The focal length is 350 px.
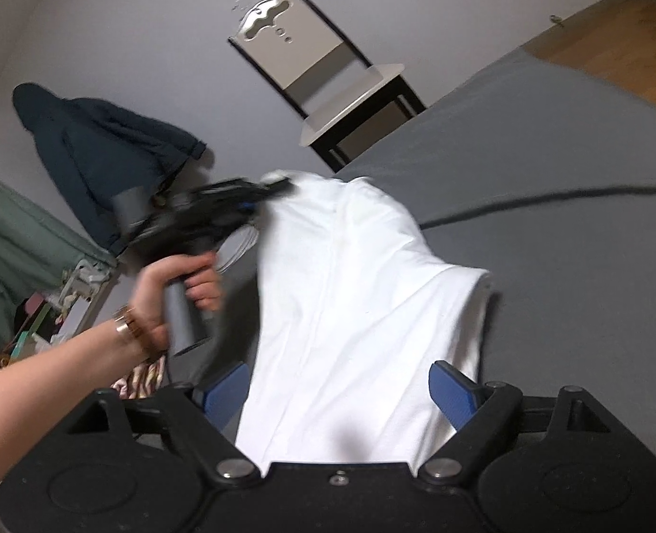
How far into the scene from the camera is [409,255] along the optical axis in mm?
266

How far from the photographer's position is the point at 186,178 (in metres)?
1.59

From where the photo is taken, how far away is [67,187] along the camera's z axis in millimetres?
1067

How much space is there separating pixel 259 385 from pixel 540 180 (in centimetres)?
31.6

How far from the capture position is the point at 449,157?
349mm

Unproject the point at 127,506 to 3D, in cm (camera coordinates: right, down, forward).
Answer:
(-3.4, 3.9, 4.1)

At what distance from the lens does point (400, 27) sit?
1.22 m

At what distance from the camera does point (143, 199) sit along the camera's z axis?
1.117 ft

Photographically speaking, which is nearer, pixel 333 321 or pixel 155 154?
pixel 333 321

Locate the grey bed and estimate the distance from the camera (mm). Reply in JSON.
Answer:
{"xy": [572, 248], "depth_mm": 188}

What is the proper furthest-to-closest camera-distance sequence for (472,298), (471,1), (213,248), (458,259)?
(471,1)
(213,248)
(458,259)
(472,298)

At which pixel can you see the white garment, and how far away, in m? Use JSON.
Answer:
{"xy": [358, 315], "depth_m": 0.270}

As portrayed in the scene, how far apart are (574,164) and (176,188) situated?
169.6 centimetres

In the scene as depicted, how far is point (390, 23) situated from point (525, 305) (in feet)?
4.81

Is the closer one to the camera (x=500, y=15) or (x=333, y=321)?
(x=333, y=321)

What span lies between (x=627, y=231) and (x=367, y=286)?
0.659ft

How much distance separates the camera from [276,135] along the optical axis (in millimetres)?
1515

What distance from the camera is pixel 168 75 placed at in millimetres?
1276

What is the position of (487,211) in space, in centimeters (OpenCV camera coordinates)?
(12.9, -4.6, 26.3)
